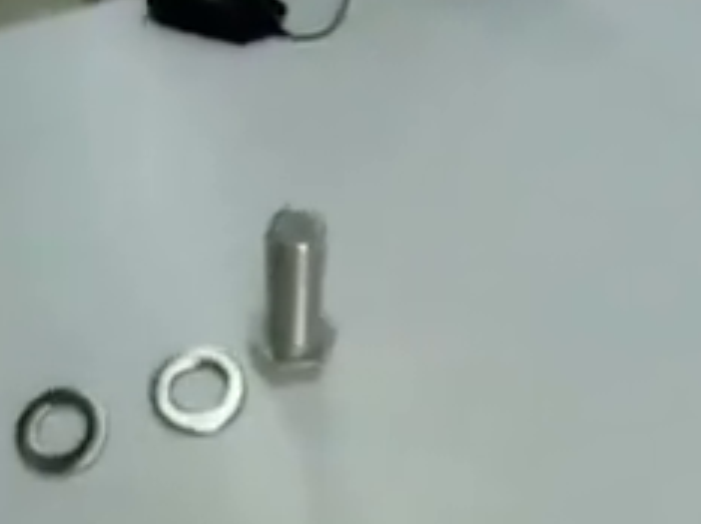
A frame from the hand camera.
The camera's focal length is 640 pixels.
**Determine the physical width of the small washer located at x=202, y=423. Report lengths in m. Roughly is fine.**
0.03

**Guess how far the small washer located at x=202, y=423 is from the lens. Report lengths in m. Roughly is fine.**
0.22

